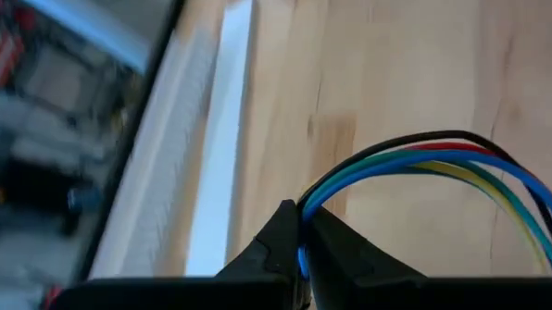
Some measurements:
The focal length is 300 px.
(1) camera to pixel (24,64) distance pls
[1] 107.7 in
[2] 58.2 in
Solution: 1
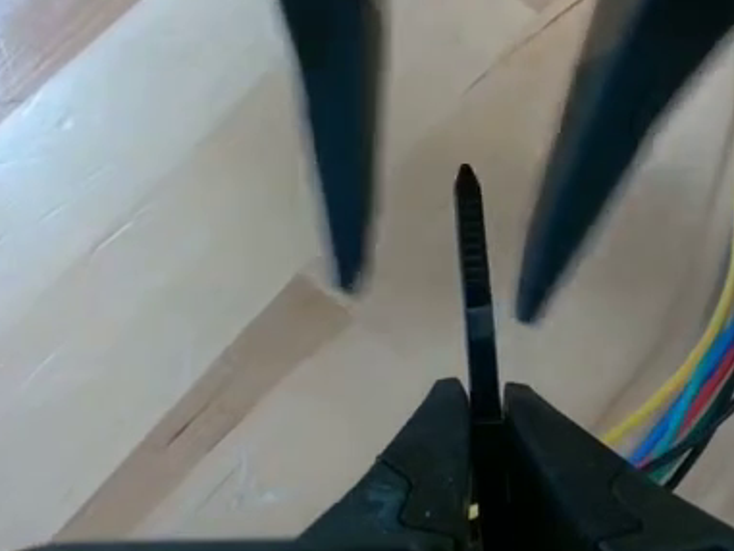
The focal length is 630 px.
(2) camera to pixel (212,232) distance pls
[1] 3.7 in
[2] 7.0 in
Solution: 2
